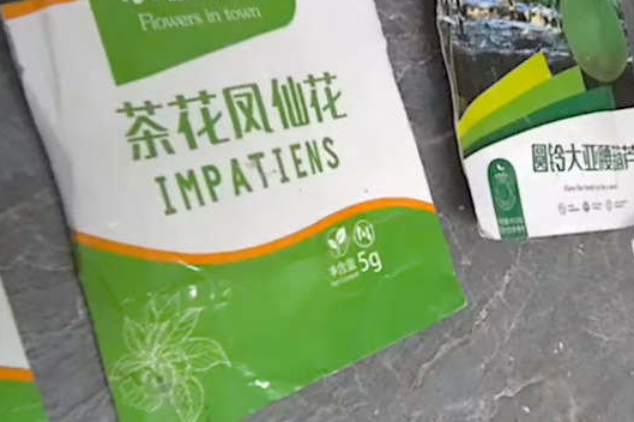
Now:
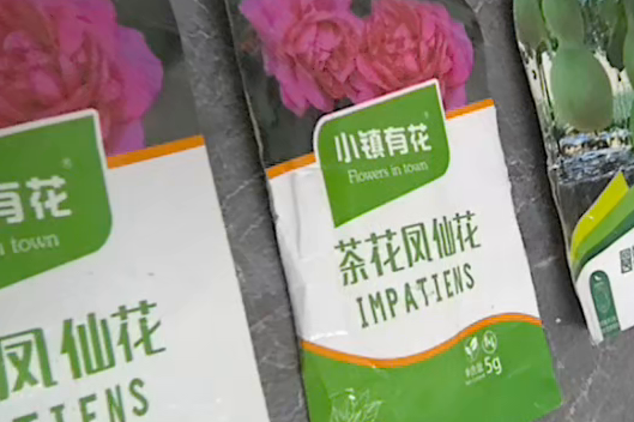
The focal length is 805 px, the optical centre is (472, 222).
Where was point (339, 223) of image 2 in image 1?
[125, 81]
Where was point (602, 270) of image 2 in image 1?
[506, 159]
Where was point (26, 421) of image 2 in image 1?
out of view
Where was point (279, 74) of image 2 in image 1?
out of view
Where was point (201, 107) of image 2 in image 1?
out of view
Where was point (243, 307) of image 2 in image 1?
out of view
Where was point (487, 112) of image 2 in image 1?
out of view
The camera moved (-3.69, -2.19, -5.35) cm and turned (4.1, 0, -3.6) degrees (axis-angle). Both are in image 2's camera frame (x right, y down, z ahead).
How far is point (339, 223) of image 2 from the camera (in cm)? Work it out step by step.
In image 1: (125, 81)
Lens distortion: small, but non-square pixels can throw off triangulation
Estimated depth ≈ 23.6 cm
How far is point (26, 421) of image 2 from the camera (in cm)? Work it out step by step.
In image 1: out of view, so can't triangulate
Estimated depth ≈ 16.9 cm
